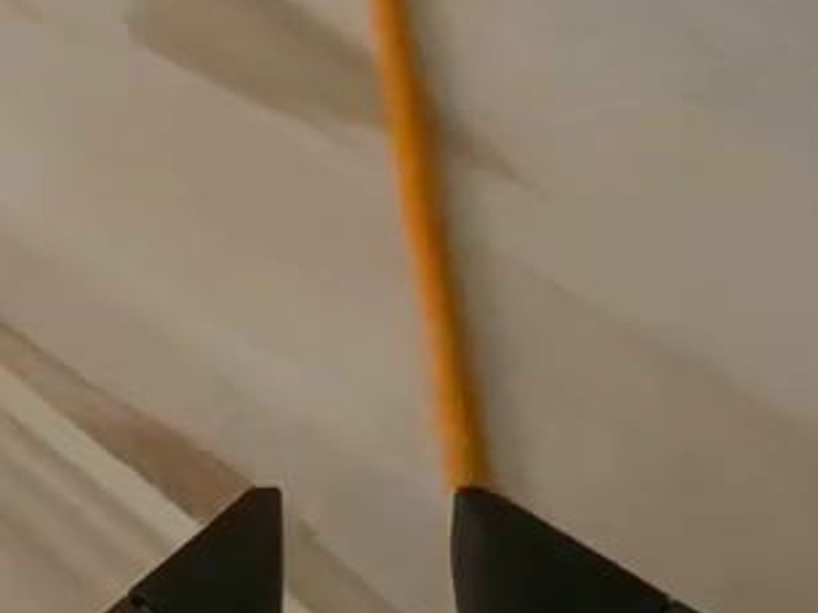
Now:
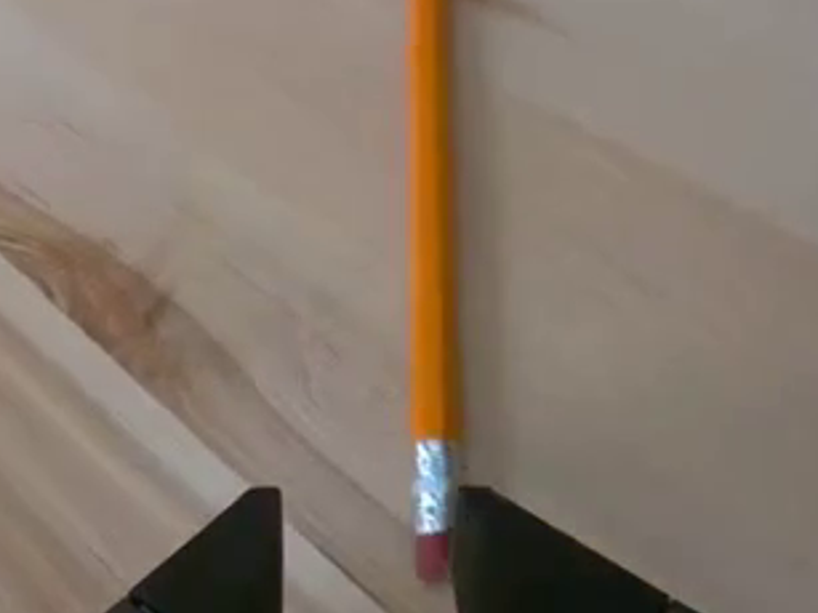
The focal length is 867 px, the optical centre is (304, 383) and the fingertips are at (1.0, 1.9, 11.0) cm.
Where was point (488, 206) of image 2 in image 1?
[497, 376]
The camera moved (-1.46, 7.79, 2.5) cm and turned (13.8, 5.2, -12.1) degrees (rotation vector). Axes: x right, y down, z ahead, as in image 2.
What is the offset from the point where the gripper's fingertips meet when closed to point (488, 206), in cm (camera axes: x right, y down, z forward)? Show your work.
Same point in image 1: (497, 376)
Lens distortion: small
Corrected for the turn = (497, 376) rotated by (-13.8, -5.2, 12.1) degrees = (396, 619)
Disparity in y = 619 - 206 = 413 px
Pixels from centre = 619 - 383 = 236 px
Depth = (focal length * move down - pixels from centre * move ahead) / disparity = (867 * 7.79 - 236 * 2.5) / 413 = (6753.93 - 590) / 413 = 6163.93 / 413 = 14.9 cm
Right of the camera = (x - centre x) * depth / focal length = (488 - 304) * 14.9 / 867 = 3.2 cm
Down from the camera = (y - centre y) * depth / focal length = (206 - 383) * 14.9 / 867 = -3.0 cm
From the fingertips = (right, down, depth) - fingertips = (3.2, -3.0, 14.9) - (1.0, 1.9, 11.0) = (2.2, -4.9, 3.9) cm
Is that point where the fingertips would close? no
